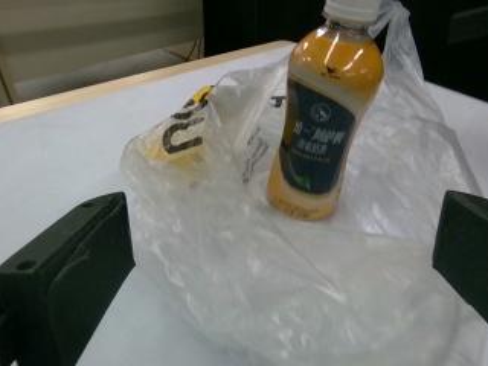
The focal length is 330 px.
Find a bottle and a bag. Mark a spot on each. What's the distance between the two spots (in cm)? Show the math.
Bottle: at (322, 121), depth ≈ 21.1 cm
Bag: at (292, 281), depth ≈ 22.9 cm
Difference across the image ≈ 10.9 cm
Depth difference = 22.9 − 21.1 = 1.8 cm
Distance = √(difference across the image² + depth difference²) = √(10.9² + 1.8²) = 11.0 cm
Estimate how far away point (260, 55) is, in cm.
53.2
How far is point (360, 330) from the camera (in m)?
0.208
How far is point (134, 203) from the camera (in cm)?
26.5
